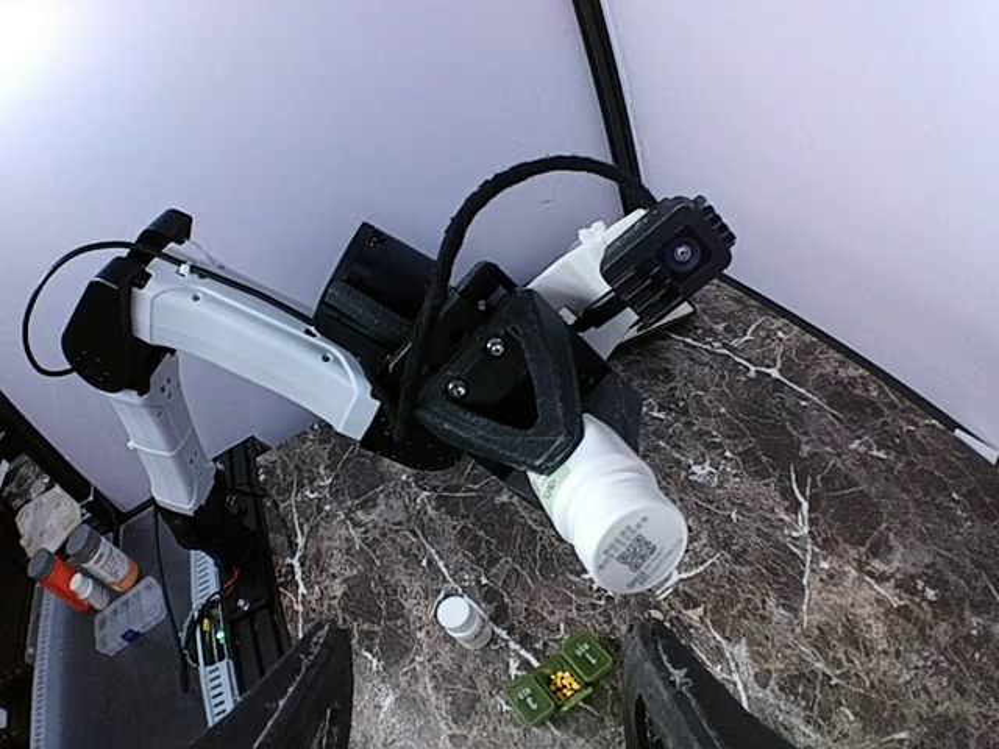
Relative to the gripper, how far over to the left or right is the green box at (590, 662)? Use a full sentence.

Lining my fingers up with the green box at (590, 662) takes a sideways move of 8.4 cm to the right.

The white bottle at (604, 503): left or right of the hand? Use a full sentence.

Relative to the gripper, the white bottle at (604, 503) is on the right.

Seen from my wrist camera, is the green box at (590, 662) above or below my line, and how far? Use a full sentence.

In the gripper's own frame, the green box at (590, 662)'s up/down displacement from the approach line is 28.4 cm down.

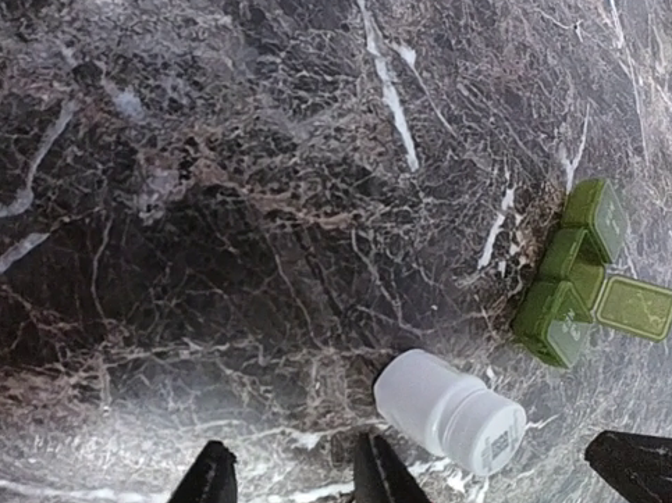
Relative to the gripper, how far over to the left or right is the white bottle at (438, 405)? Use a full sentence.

Lining my fingers up with the white bottle at (438, 405) takes a sideways move of 4.4 cm to the right.

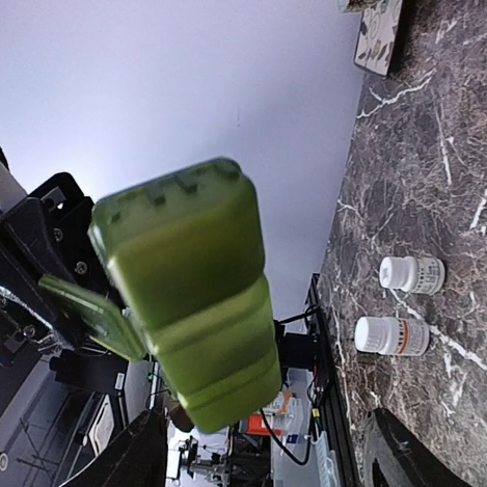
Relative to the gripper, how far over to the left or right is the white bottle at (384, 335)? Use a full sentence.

Lining my fingers up with the white bottle at (384, 335) takes a sideways move of 9.7 cm to the right.

